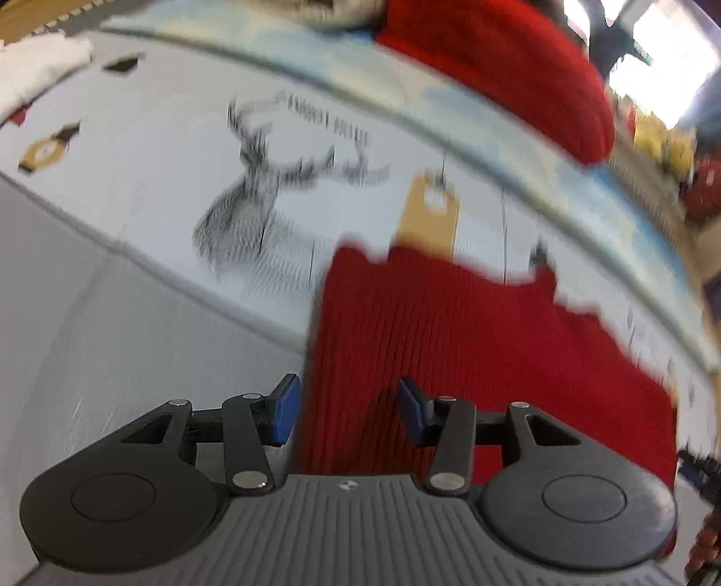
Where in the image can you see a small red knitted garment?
[473, 342]

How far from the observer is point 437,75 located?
518mm

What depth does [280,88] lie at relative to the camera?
334mm

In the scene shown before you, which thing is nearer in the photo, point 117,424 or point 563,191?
point 117,424

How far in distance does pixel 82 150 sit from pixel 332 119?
10.41 inches

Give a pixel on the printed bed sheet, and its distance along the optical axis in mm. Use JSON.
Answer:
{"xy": [149, 149], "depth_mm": 235}

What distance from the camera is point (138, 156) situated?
228mm

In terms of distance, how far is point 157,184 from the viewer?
0.22 metres

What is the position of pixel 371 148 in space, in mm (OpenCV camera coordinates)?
(21, -162, 328)

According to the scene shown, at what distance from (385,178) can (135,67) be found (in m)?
0.36

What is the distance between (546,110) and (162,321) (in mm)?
726

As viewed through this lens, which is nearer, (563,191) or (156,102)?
(156,102)

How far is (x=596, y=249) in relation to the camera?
440 mm

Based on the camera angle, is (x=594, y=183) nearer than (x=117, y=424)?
No

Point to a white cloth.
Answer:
[35, 67]

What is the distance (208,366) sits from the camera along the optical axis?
182mm

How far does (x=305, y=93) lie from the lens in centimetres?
34.3

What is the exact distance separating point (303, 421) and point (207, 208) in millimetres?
170

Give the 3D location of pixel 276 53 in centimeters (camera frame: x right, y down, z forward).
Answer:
(-10.4, -34.6, 36.7)

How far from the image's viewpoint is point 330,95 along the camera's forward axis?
357mm
